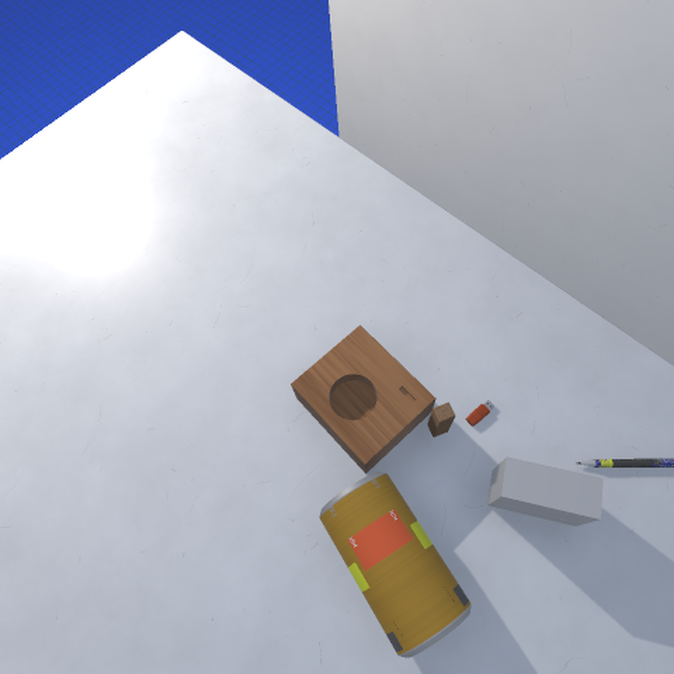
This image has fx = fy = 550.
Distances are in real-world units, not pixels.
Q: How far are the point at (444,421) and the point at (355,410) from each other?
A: 79 mm
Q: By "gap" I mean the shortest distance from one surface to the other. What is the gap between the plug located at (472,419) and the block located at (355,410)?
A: 31 mm
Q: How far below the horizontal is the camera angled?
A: 66°
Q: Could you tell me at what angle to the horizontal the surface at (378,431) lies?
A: 0°
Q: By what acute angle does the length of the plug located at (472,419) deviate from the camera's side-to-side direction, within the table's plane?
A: 39°
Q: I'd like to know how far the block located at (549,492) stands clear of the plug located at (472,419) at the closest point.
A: 41 mm
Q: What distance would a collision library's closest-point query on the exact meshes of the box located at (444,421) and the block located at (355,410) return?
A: 6 mm
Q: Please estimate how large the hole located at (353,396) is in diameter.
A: 42 mm
